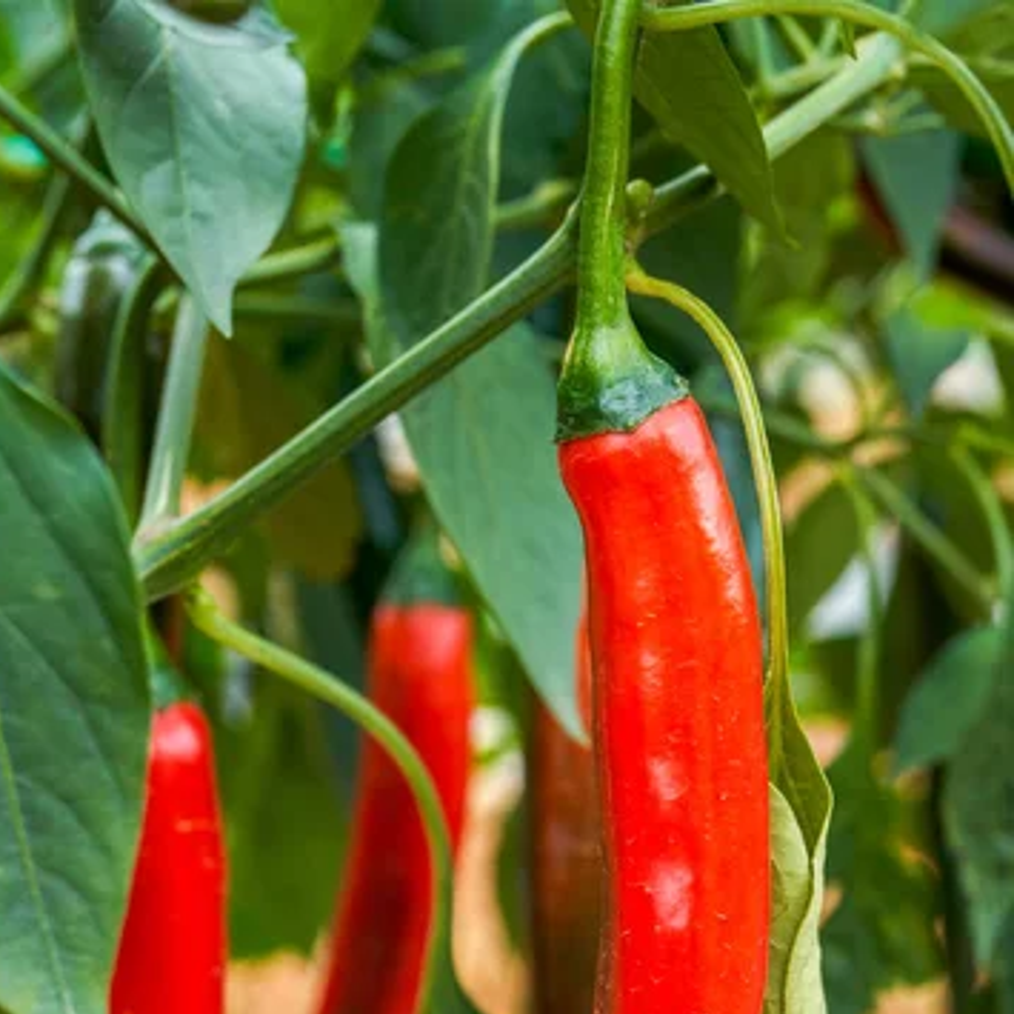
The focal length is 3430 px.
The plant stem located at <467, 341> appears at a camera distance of forty centimetres.
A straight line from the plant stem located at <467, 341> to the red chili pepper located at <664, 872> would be seven centimetres long.
